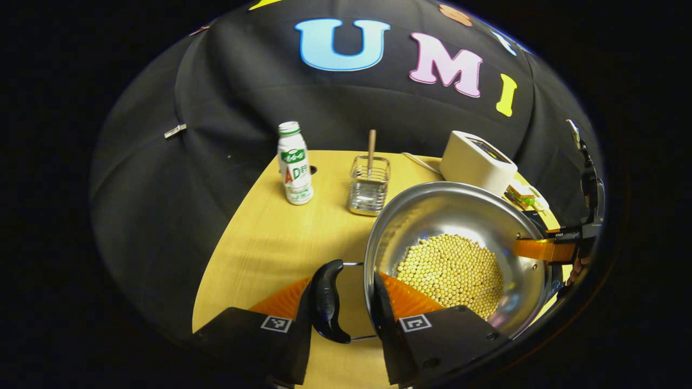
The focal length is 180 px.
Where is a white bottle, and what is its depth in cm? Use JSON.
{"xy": [294, 163], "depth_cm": 30.7}
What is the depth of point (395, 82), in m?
0.50
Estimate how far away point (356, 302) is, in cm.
21.3
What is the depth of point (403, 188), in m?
0.47
